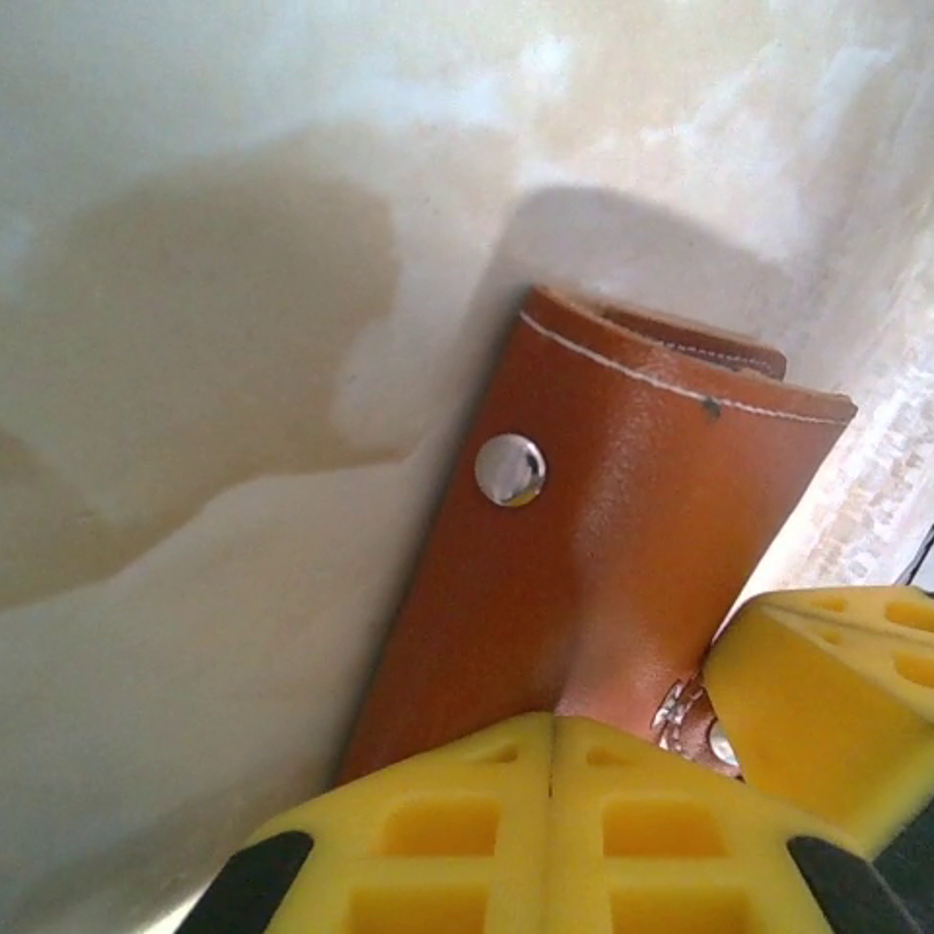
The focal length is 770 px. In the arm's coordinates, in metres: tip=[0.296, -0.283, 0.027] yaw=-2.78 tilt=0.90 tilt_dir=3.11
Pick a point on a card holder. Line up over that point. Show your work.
Card holder: pixel (592, 524)
Where the gripper would land: (458, 679)
Error right in the image ~ 0.007 m
Error up in the image ~ 0.035 m
Image right, in the arm's axes = (cos(yaw), sin(yaw)) = (cos(-2.78), sin(-2.78)) = (-0.935, -0.354)
Image up, in the arm's axes = (-sin(yaw), cos(yaw)) = (0.354, -0.935)
Move = error right * image right + error up * image up = 0.007 * (-0.935, -0.354) + 0.035 * (0.354, -0.935) = (0.006, -0.035) m
Goal = tip + move = (0.296, -0.283) + (0.006, -0.035) = (0.302, -0.318) m
Distance to move = sqrt(0.006**2 + (-0.035)**2) = 0.036 m
Lined up before moving (within 0.02 m)? 0.036 >= 0.02, so no
